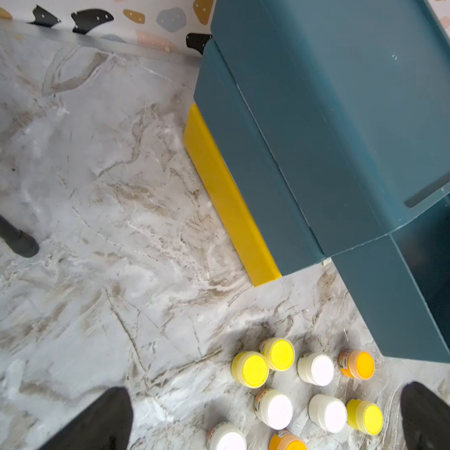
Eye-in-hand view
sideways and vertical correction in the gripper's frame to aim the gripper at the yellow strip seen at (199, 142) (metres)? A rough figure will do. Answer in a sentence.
Aligning the claw with the yellow strip seen at (199, 142) in the tool frame takes 0.08 metres left and 0.04 metres up.
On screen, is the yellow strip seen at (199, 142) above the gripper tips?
Yes.
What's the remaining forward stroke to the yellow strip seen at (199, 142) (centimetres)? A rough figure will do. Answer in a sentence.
The approach-axis offset between the TCP and the yellow strip seen at (199, 142) is 27 centimetres.
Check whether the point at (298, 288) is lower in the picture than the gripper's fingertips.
No.
